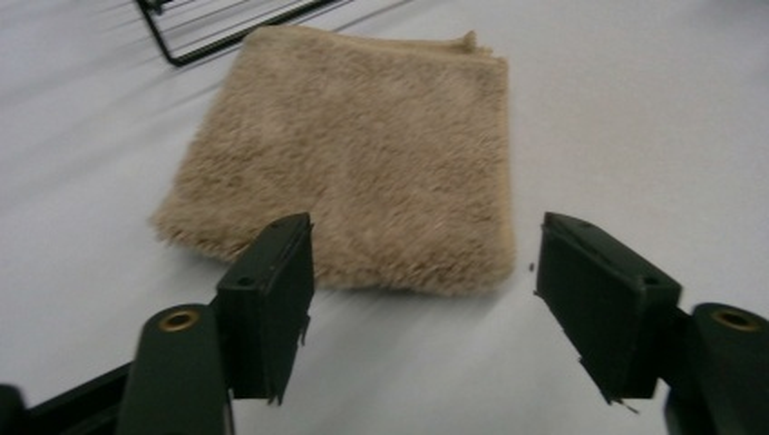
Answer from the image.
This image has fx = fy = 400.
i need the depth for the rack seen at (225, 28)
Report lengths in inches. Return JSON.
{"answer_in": 8.8}
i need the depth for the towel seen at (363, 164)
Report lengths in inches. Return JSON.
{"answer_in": 6.2}
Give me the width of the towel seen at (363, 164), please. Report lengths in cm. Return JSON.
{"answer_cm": 12.9}
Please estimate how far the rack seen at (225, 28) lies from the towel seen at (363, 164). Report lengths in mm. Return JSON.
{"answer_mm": 136}
